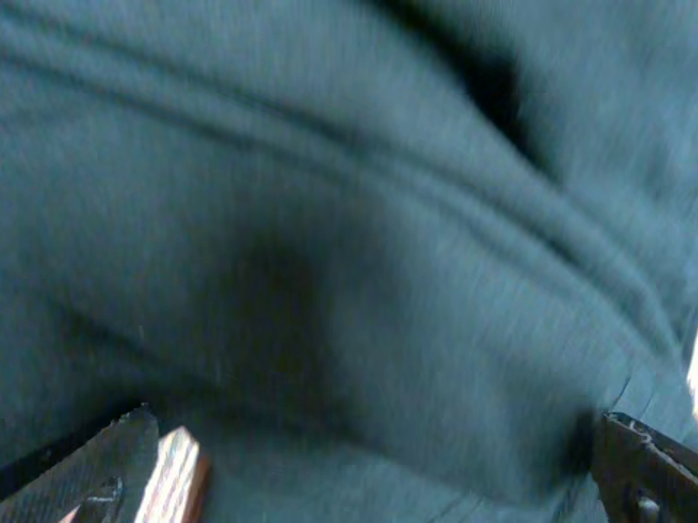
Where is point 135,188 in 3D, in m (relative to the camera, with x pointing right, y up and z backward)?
(-0.041, 0.014, -0.093)

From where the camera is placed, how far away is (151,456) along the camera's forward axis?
0.098 m

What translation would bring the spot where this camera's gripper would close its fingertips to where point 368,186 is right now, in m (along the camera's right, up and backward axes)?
(-0.001, 0.049, 0.000)

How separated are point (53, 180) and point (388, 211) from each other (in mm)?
63

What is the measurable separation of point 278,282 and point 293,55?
1.77 inches

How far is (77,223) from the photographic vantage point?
9.1cm

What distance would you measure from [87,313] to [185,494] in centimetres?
6.1

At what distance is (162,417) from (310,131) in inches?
2.76

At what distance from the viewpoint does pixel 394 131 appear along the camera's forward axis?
0.097 m

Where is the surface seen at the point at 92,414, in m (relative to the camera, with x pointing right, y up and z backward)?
(-0.052, -0.031, -0.100)

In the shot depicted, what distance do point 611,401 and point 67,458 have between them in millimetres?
117

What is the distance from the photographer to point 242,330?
10.0 centimetres

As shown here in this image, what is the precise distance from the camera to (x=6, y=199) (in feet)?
0.290

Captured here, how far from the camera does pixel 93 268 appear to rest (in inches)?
3.65

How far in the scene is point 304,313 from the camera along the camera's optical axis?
0.326ft

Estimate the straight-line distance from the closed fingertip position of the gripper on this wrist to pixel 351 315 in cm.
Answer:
2.3

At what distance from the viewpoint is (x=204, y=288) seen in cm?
9.8

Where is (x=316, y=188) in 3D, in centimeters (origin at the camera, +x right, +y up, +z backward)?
(-0.6, 1.5, -9.5)

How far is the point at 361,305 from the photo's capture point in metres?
0.099

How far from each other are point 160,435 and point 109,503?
0.071 ft

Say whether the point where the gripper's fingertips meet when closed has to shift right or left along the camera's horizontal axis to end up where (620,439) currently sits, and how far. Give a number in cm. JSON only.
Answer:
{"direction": "right", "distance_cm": 4.4}

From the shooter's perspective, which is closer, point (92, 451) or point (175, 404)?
point (92, 451)

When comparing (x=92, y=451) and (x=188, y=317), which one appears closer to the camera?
(x=92, y=451)
